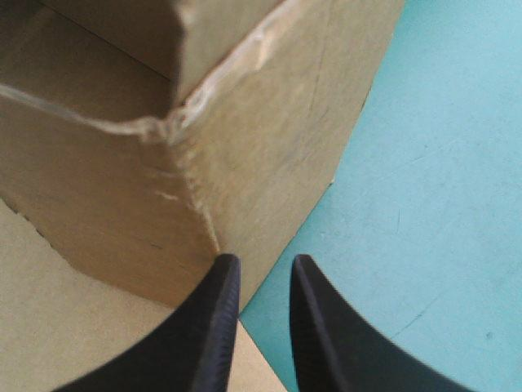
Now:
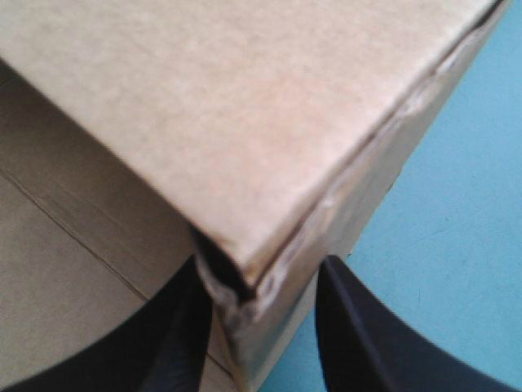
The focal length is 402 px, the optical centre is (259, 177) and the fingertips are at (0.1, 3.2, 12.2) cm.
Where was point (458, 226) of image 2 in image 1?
[438, 152]
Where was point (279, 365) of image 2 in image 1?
[266, 284]
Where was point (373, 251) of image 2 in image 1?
[354, 179]
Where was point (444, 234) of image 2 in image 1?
[424, 160]
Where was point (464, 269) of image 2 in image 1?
[443, 192]
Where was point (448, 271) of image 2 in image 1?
[427, 195]
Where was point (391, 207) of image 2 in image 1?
[372, 136]
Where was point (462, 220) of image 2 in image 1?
[441, 145]
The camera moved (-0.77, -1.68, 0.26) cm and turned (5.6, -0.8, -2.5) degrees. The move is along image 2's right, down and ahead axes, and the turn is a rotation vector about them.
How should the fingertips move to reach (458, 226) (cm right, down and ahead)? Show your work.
Match in image 1: (438, 152)
Lens distortion: small
Corrected for the turn = (438, 152) rotated by (-5.6, 0.8, 2.5) degrees = (445, 199)
Disparity in y = 199 − 226 = -27 px
Pixels from centre = 199 − 177 = 22 px
Depth = (focal length × move down − pixels from centre × move ahead) ÷ disparity = (402 × (-1.68) − 22 × 0.26) ÷ (-27) = (-675.36 − 5.72) ÷ (-27) = -681.08 ÷ (-27) = 25.2 cm
Right of the camera ≈ 12.3 cm
Down from the camera ≈ 3.1 cm
Offset = (right, down, depth) − fingertips = (12.3, 3.1, 25.2) − (0.1, 3.2, 12.2) = (12.2, -0.1, 13.0) cm
Between the fingers? no
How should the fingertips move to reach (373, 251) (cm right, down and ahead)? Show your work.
Match in image 1: (354, 179)
Lens distortion: small
Corrected for the turn = (354, 179) rotated by (-5.6, 0.8, 2.5) degrees = (359, 223)
Disparity in y = 223 − 251 = -28 px
Pixels from centre = 223 − 177 = 46 px
Depth = (focal length × move down − pixels from centre × move ahead) ÷ disparity = (402 × (-1.68) − 46 × 0.26) ÷ (-28) = (-675.36 − 11.96) ÷ (-28) = -687.32 ÷ (-28) = 24.5 cm
Right of the camera = (x − centre x) × depth ÷ focal length = (373 − 259) × 24.5 ÷ 402 = 6.9 cm
Down from the camera = (y − centre y) × depth ÷ focal length = (251 − 177) × 24.5 ÷ 402 = 4.5 cm
Offset = (right, down, depth) − fingertips = (6.9, 4.5, 24.5) − (0.1, 3.2, 12.2) = (6.8, 1.3, 12.3) cm
Between the fingers? no
